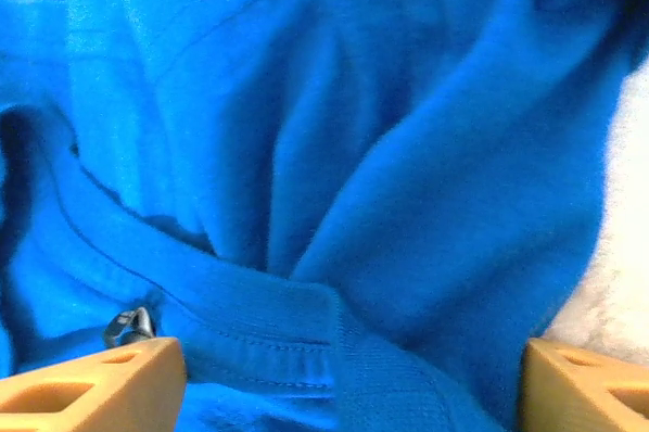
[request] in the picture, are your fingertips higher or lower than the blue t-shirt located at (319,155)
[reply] lower
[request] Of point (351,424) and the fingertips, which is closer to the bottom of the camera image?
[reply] point (351,424)
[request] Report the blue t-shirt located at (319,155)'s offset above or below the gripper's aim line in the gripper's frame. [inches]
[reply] up: 1.5 inches
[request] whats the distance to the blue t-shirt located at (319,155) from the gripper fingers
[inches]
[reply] approx. 1.8 inches
